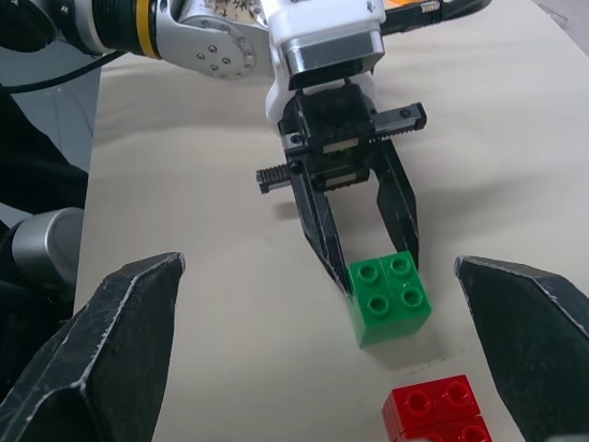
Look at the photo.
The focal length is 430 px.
**So how far away from us is point (314, 310) in this picture? Report lengths in cm. Reply in plain English.**
Roughly 21.8 cm from the viewpoint.

**So how far away from us is the red cube at (439, 420) in this picture? Report lengths in cm. Reply in plain English.**
Roughly 15.9 cm from the viewpoint.

**So how far away from us is point (561, 305) in this picture? Report lengths in cm. Reply in plain English.**
Roughly 6.9 cm from the viewpoint.

**So how far away from us is point (325, 5) in this picture? Report lengths in cm. Reply in plain English.**
Roughly 17.4 cm from the viewpoint.

**So how far away from us is point (518, 283) in this picture? Report lengths in cm. Reply in plain English.**
Roughly 7.9 cm from the viewpoint.

**So how far away from us is point (250, 281) in this picture? Report lengths in cm. Reply in plain English.**
Roughly 22.9 cm from the viewpoint.

